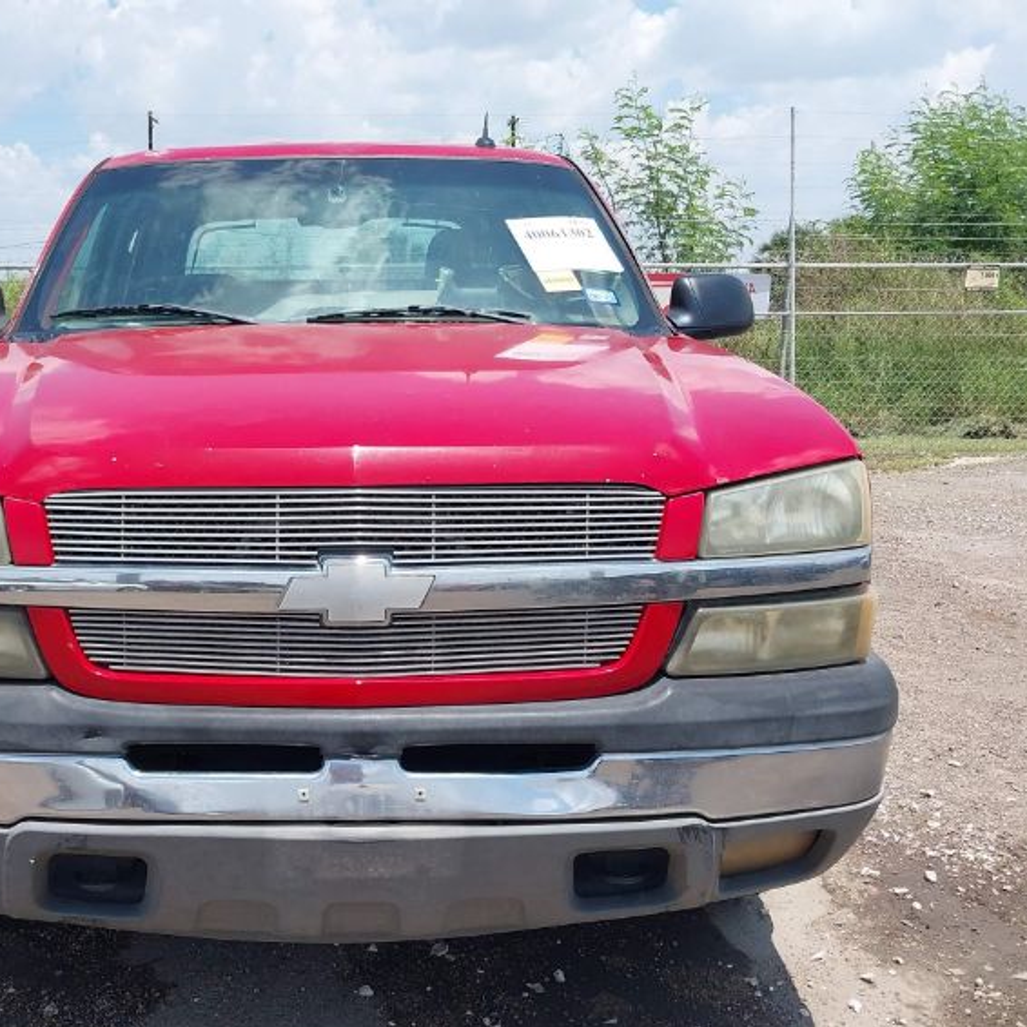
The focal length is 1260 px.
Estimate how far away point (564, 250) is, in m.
3.69
